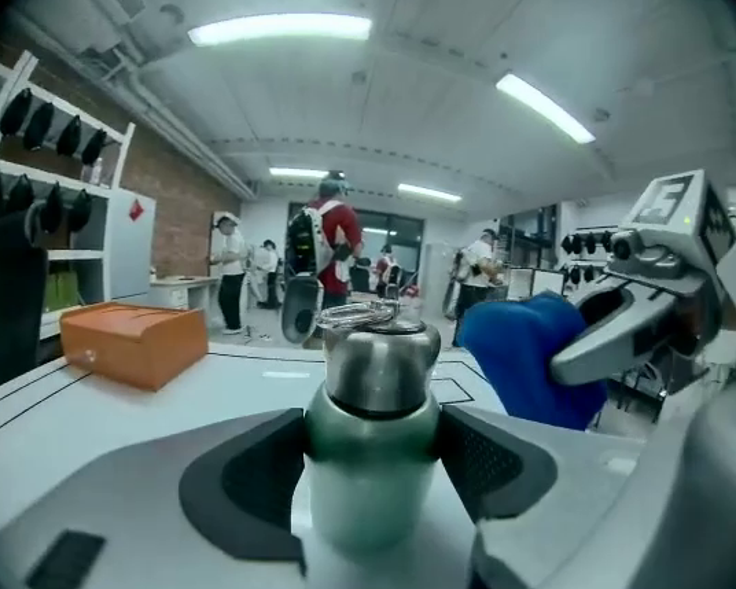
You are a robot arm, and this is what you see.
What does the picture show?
A wrist view of a busy workshop, with a metal-topped green bottle between gripper jaws, an orange box on a white table, and a second gripper with a blue cloth-like item.
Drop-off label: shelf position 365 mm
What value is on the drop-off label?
365 mm
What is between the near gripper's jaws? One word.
Bottle
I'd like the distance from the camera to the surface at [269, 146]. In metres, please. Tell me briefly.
The surface at [269, 146] sits about 2.70 meters away.
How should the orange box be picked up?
Grip opposite sides gently, without crushing it.
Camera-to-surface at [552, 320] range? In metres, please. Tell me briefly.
It's 0.12 meters away.
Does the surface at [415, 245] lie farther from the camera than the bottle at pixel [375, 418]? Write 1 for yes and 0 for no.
1
